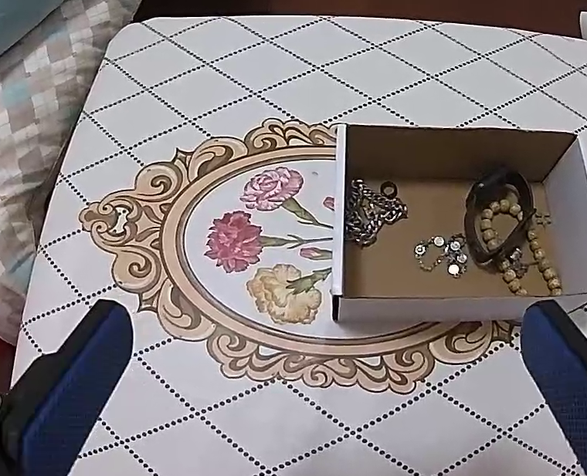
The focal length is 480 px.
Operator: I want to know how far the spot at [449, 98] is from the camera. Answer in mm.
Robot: 391 millimetres
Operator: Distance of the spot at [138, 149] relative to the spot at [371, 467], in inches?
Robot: 12.3 inches
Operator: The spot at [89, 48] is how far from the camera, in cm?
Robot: 45.9 centimetres
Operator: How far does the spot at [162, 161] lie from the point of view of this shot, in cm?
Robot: 38.6 centimetres
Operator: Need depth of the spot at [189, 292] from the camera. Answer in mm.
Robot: 344 millimetres
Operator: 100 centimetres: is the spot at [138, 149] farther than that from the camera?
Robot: No
